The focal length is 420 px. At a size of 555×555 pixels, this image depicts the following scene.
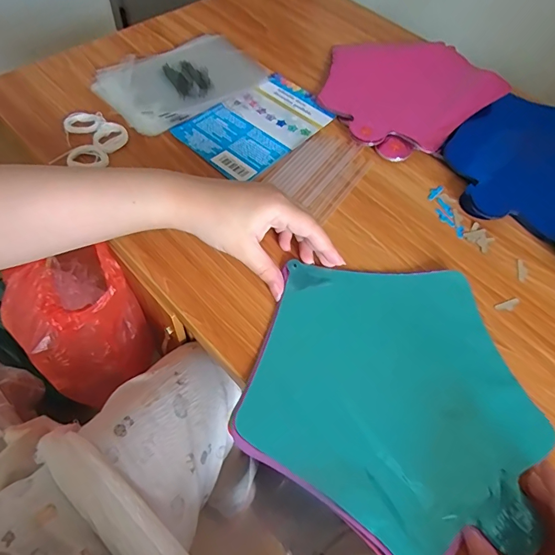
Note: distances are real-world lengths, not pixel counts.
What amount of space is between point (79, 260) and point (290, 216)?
46.2 centimetres

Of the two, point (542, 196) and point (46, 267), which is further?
point (46, 267)

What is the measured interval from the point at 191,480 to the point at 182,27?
2.211ft

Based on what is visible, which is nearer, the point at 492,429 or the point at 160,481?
the point at 492,429

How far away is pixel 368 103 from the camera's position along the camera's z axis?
1.728 ft

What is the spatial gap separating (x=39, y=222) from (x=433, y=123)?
44.1cm

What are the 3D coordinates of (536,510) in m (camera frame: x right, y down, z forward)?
(0.184, 0.165, 0.296)

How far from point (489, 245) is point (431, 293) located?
0.105 meters

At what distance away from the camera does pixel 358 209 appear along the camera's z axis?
0.450m

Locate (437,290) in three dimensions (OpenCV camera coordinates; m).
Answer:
(0.147, 0.012, 0.383)

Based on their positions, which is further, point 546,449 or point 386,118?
point 386,118

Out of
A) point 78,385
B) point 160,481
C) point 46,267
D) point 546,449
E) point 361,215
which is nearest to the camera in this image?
point 546,449

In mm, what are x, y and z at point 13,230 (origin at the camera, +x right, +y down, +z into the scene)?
(-199, -36, 315)

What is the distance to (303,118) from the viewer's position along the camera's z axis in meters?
0.527

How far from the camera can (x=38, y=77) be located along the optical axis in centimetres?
53.4

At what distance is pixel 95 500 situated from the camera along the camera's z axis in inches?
17.52

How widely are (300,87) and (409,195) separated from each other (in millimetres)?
220

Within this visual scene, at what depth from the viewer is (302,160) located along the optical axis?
47.7 centimetres

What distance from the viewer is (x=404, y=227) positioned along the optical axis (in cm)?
44.2

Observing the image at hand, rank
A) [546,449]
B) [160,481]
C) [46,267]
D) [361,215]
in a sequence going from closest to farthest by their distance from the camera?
1. [546,449]
2. [361,215]
3. [160,481]
4. [46,267]

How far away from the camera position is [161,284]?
38.3cm

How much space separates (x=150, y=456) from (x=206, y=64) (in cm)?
50.6

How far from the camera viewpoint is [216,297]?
388mm
